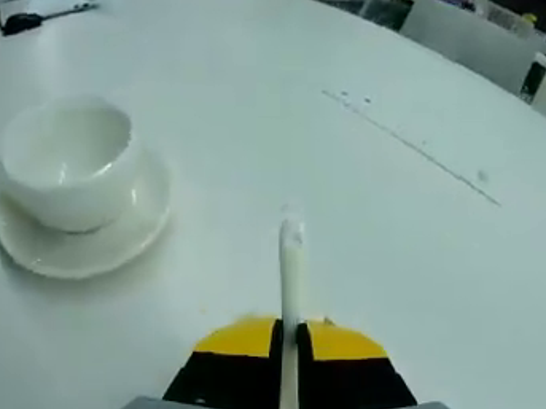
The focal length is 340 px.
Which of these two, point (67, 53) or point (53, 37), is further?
point (53, 37)

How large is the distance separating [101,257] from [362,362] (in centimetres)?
18.1

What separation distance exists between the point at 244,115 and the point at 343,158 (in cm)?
12.4

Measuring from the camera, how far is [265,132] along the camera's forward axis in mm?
357

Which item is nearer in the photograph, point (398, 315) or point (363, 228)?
point (398, 315)

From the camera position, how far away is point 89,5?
0.630 meters

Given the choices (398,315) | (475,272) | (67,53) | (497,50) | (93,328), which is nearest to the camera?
(93,328)

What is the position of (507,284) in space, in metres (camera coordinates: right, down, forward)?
(0.213, 0.081, 0.251)

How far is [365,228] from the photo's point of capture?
11.01 inches

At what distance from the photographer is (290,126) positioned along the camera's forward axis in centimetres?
37.7

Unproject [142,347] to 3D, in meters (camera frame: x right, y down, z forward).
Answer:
(-0.078, 0.087, 0.178)

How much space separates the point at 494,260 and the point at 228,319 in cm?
24.9

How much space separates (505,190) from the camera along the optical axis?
363 millimetres

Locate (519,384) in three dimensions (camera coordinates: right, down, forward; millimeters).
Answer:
(183, 147, 178)

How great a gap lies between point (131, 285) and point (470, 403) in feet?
0.793

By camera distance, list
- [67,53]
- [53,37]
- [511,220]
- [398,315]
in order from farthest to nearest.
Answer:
[53,37], [67,53], [511,220], [398,315]

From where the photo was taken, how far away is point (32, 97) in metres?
0.336

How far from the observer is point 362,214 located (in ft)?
0.959

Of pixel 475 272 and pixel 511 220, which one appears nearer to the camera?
pixel 475 272

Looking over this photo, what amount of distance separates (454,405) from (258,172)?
25.4 cm

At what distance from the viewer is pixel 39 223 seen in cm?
20.3

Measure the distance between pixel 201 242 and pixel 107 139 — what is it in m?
0.104

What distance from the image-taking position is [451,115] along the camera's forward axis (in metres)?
0.499
